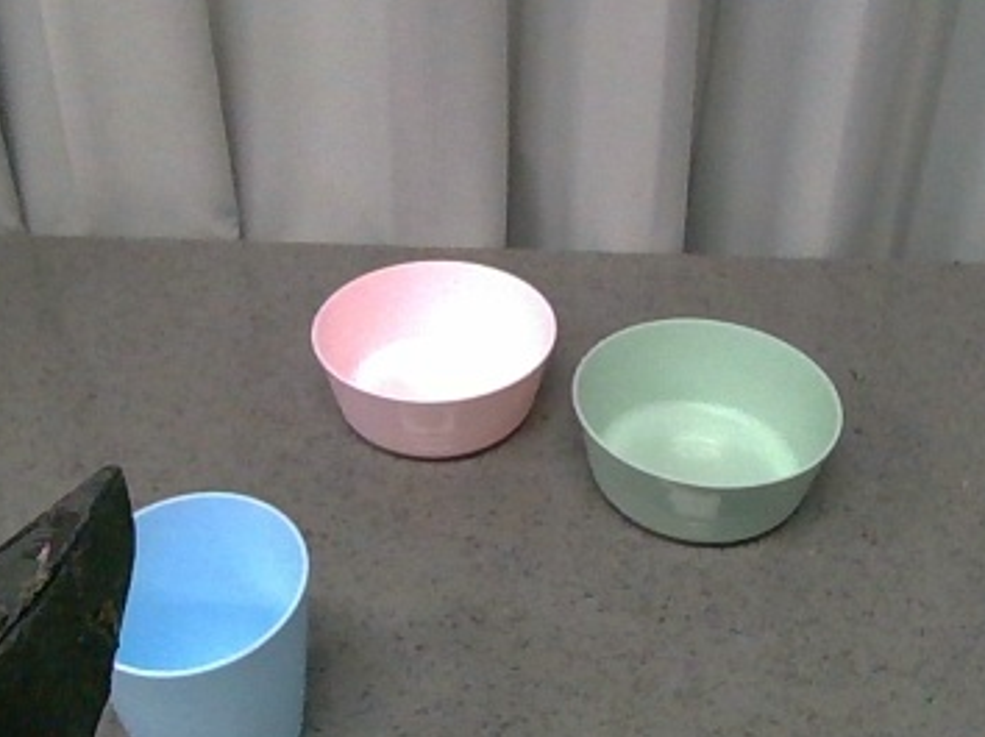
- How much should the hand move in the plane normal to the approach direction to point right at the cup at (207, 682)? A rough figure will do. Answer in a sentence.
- It's 0.09 metres to the left and 0.21 metres down in the gripper's frame.
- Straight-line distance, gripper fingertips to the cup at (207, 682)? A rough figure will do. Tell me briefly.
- My estimate: 0.27 metres.
